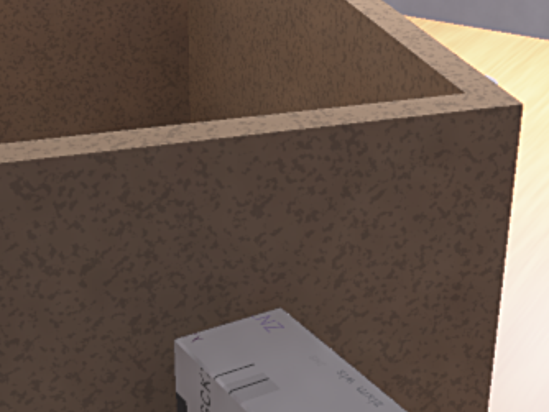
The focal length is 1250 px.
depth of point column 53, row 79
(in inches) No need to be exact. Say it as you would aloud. twenty-nine inches
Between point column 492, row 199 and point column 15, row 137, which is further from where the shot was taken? point column 15, row 137
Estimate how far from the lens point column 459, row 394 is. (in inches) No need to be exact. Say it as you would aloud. seventeen inches
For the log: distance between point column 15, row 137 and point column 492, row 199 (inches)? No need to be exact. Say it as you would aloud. sixteen inches
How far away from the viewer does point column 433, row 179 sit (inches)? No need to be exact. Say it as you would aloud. fifteen inches
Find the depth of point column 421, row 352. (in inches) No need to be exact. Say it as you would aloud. seventeen inches
